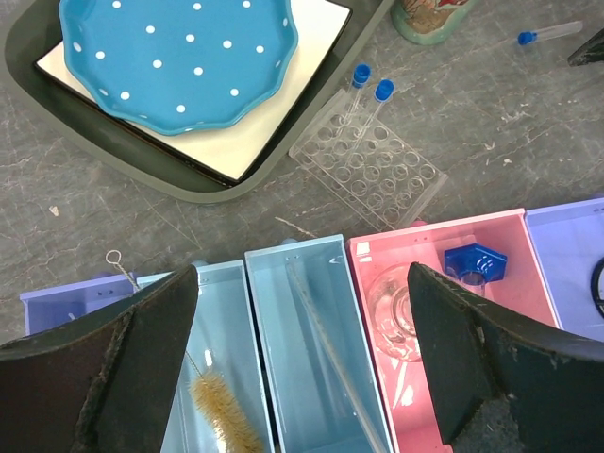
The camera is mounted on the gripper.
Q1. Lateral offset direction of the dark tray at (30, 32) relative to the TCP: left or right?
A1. left

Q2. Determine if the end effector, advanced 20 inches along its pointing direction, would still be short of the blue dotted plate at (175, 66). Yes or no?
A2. no

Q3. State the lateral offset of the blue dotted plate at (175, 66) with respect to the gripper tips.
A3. 4.5 inches left

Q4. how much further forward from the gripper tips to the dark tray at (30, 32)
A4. approx. 9.9 inches

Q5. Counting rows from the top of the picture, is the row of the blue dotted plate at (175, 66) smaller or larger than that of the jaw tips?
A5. smaller

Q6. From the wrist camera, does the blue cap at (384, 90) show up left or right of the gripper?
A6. right

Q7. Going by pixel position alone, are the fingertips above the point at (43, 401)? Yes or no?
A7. yes

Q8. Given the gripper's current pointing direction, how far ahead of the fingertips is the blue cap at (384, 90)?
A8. approx. 7.6 inches

